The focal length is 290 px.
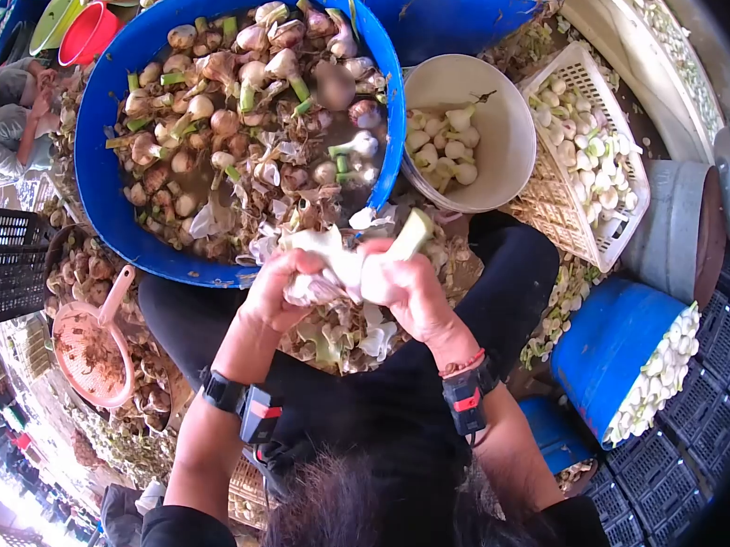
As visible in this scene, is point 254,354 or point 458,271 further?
point 458,271

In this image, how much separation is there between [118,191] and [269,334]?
20.35 inches

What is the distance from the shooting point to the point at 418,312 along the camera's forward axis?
283 mm

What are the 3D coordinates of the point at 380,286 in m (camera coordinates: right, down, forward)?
(0.014, 0.012, 0.265)

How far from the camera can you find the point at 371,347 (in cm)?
54.7

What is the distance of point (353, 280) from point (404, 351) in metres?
0.229

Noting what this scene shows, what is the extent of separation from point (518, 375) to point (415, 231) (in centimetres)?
106.2

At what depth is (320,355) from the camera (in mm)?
605

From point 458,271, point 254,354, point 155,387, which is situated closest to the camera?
point 254,354

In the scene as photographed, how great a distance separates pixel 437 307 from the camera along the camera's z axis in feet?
0.901

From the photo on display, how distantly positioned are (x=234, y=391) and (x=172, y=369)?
13.11 inches

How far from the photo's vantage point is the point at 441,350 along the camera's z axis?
30.2 centimetres

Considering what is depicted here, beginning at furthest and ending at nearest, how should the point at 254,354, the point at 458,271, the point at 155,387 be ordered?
the point at 458,271, the point at 155,387, the point at 254,354

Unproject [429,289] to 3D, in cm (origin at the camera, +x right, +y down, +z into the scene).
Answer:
(6.1, 1.6, 26.8)

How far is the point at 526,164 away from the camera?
0.478 metres

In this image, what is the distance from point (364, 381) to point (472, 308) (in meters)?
0.203

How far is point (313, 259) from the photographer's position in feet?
0.916

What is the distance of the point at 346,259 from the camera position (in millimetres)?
277

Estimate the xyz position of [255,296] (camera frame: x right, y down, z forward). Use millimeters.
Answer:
(-110, 24, 277)

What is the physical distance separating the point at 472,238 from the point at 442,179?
0.759 ft

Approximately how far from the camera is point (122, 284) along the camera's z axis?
362 millimetres

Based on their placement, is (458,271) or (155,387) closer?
(155,387)
